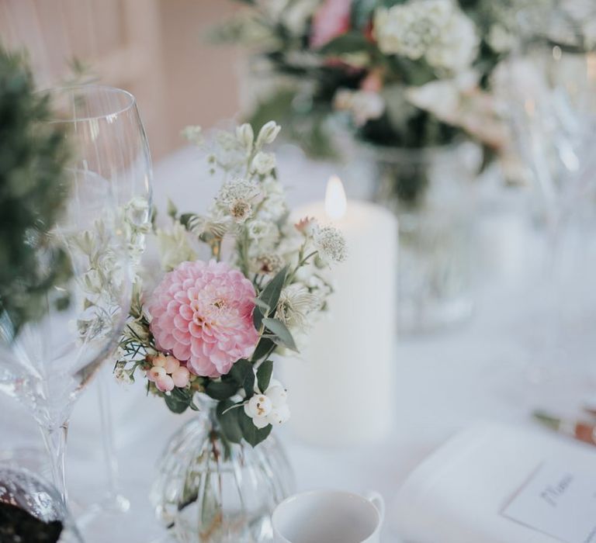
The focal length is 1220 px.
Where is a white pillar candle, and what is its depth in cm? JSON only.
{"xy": [351, 331], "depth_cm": 78.9}
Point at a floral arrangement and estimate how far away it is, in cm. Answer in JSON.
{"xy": [231, 292], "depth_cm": 61.1}
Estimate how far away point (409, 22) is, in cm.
83.7
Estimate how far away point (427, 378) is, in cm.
89.2
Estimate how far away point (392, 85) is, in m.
0.916
